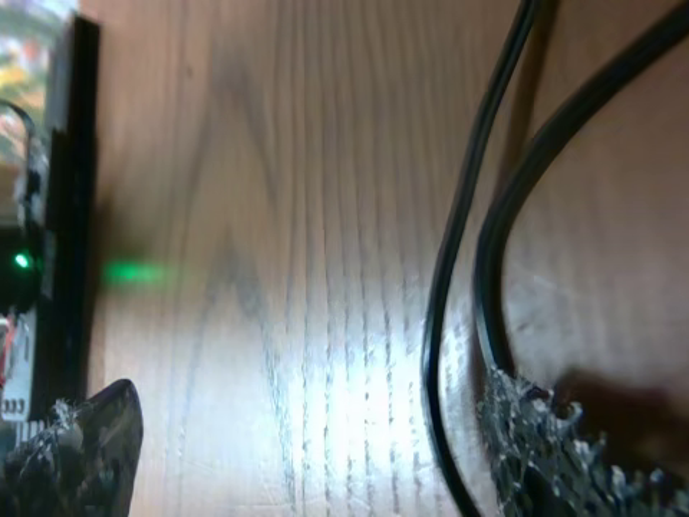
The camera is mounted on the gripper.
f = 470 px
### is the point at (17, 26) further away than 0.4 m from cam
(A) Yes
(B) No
A

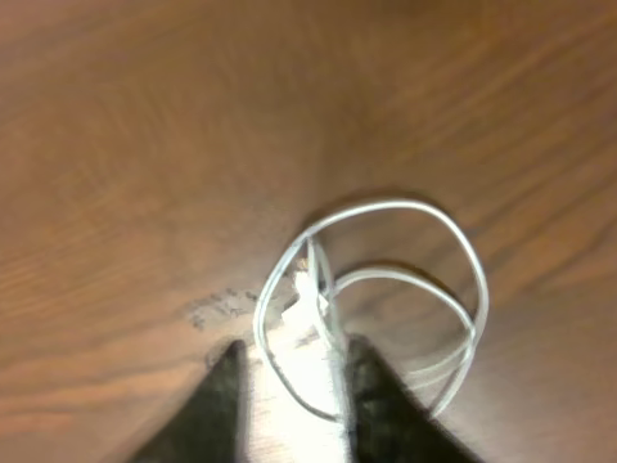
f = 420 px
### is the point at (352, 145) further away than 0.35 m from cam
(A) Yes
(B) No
B

